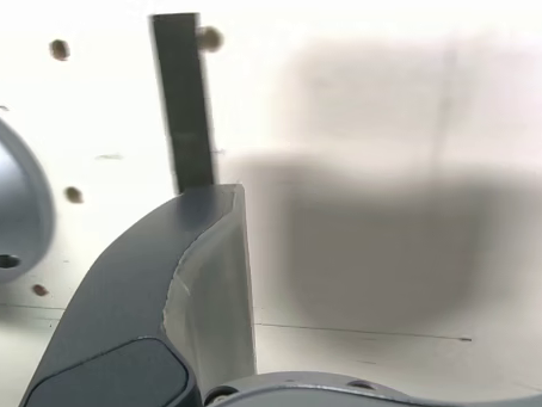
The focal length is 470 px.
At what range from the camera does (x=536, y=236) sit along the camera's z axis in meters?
0.202

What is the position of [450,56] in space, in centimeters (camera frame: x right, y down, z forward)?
(6.4, -5.2, 17.4)

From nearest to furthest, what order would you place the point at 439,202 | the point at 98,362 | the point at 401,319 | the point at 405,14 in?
the point at 98,362 → the point at 405,14 → the point at 439,202 → the point at 401,319

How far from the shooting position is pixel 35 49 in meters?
0.189

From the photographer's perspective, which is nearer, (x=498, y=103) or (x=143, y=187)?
(x=498, y=103)

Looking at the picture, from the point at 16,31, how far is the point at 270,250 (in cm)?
14.3

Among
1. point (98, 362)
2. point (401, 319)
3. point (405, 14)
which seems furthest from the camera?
point (401, 319)

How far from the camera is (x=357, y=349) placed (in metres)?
0.241

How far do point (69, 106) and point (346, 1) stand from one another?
0.396ft

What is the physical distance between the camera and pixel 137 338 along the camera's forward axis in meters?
0.072

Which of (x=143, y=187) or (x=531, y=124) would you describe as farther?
(x=143, y=187)

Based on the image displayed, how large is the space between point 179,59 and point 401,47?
3.29 inches

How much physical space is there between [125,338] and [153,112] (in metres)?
0.140

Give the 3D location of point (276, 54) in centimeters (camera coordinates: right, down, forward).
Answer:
(0.2, -5.6, 18.0)

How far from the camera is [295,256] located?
0.721 ft

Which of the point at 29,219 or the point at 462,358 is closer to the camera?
the point at 29,219

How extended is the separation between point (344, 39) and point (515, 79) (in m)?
0.063

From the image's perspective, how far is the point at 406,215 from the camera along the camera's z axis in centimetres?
20.4

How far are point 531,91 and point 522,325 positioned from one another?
110 millimetres

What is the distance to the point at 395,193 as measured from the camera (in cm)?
20.0

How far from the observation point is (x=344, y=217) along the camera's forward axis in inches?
8.18

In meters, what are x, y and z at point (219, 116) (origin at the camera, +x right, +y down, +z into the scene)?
(-0.022, -0.036, 0.193)

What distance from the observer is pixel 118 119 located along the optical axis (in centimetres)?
19.9
